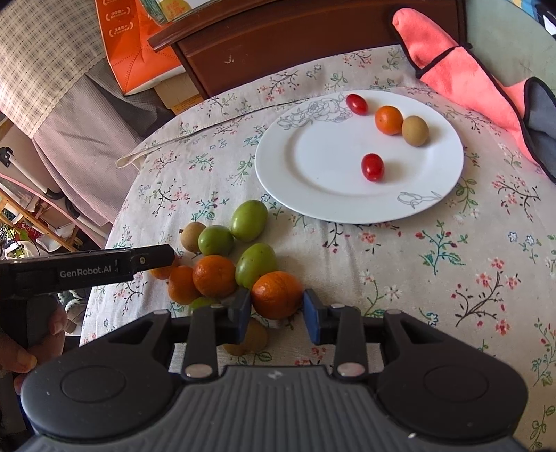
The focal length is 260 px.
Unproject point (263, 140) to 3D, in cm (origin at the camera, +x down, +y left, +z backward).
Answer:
(-9.9, 1.1, -26.3)

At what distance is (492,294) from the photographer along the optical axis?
12.4cm

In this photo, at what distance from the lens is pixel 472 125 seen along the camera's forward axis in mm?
208

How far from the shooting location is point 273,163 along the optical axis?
0.24 metres

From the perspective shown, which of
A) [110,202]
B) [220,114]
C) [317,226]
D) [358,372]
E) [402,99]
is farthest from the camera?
[110,202]

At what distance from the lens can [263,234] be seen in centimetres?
21.5

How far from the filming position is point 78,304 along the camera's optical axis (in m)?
0.57

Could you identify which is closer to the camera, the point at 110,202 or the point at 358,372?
the point at 358,372

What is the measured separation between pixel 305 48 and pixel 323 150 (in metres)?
0.19

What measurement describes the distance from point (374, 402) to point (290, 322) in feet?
0.41

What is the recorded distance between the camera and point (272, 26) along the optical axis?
0.893ft

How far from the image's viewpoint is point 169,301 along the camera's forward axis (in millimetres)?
213

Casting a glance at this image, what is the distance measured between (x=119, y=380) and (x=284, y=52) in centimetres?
39.9

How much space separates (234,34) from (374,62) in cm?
20.1

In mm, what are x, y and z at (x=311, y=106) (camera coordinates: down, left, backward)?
(-152, -44, -281)

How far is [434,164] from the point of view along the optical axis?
0.611 feet

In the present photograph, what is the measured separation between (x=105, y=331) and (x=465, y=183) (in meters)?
0.38

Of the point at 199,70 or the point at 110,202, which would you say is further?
the point at 110,202

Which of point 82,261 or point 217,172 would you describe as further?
point 217,172

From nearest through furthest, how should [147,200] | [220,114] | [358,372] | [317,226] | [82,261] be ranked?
[358,372]
[82,261]
[317,226]
[147,200]
[220,114]

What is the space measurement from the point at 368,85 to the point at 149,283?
36.3 centimetres

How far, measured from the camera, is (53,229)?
30.43 inches

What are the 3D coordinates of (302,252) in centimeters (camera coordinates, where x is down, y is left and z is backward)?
(1.4, -2.1, -19.3)
